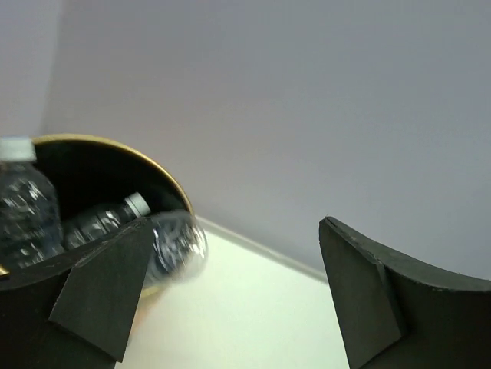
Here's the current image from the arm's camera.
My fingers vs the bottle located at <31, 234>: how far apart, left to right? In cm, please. Close to 18.4 centimeters left.
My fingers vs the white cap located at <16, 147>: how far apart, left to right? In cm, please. Close to 19.9 centimeters left.
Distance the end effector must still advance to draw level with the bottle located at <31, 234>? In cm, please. About 5.2 centimeters.
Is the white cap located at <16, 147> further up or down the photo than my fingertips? In the photo, the white cap located at <16, 147> appears further up.
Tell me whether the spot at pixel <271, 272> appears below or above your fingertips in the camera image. In the camera image, the spot at pixel <271, 272> is below the fingertips.
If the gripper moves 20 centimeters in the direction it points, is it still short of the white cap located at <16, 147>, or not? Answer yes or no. No
